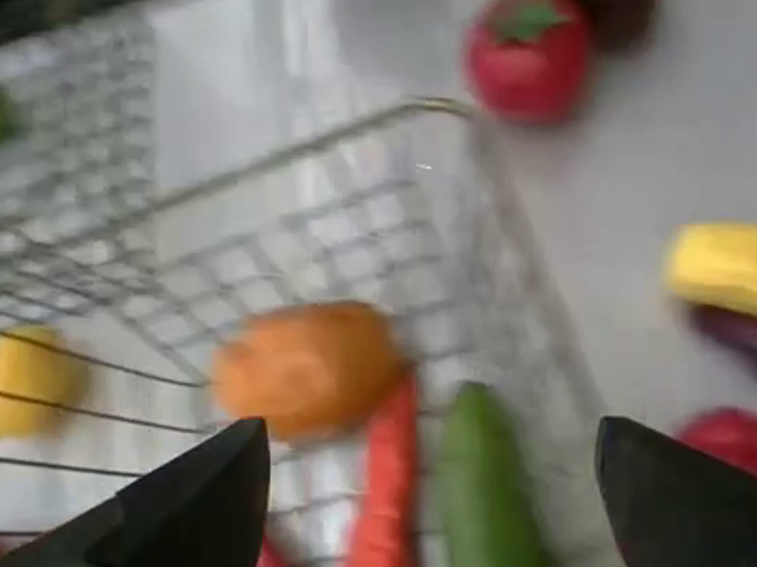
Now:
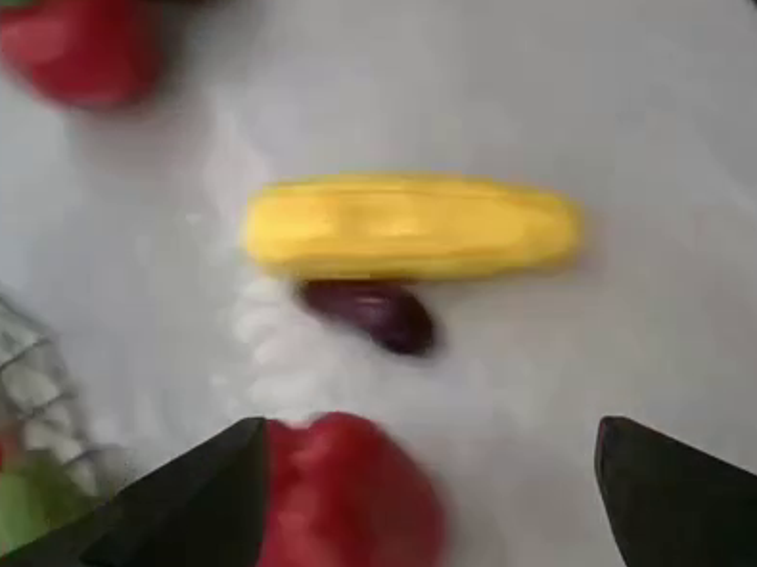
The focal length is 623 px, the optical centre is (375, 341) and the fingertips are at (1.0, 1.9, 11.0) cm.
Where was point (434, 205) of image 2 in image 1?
out of view
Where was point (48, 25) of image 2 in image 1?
[533, 59]
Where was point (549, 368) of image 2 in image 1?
out of view
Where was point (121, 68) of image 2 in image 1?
[554, 96]
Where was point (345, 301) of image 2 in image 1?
[736, 330]
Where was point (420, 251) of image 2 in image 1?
out of view
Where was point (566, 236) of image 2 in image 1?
out of view
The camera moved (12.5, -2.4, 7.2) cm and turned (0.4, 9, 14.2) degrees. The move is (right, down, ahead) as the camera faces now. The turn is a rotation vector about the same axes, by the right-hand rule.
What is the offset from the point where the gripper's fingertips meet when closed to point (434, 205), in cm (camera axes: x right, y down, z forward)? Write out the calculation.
Same point in image 1: out of view, so can't triangulate
Depth: about 21.6 cm
Right of the camera = (x - centre x) * depth / focal length = (434 - 375) * 21.6 / 623 = 2.0 cm
Down from the camera = (y - centre y) * depth / focal length = (205 - 341) * 21.6 / 623 = -4.7 cm
From the fingertips = (right, down, depth) - fingertips = (2.0, -4.7, 21.6) - (1.0, 1.9, 11.0) = (1.0, -6.6, 10.6) cm
Would the fingertips close on that exact spot? no
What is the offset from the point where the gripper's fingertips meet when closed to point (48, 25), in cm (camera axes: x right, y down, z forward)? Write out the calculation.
Same point in image 1: (533, 59)
Lens distortion: small
Without the rotation = (533, 59) rotated by (-0.4, -9, -14.2) degrees = (362, 52)
Disparity in x = 362 - 48 = 314 px
Pixels from centre = 362 - 375 = -13 px
Depth = (focal length * move right - pixels from centre * move ahead) / disparity = (623 * 12.5 - (-13) * 7.2) / 314 = (7787.5 - (-93.6)) / 314 = 7881.1 / 314 = 25.1 cm
Right of the camera: about -13.4 cm
Down from the camera: about -12.9 cm
From the fingertips = (right, down, depth) - fingertips = (-13.4, -12.9, 25.1) - (1.0, 1.9, 11.0) = (-14.4, -14.8, 14.1) cm
Would the fingertips close on that exact spot? no
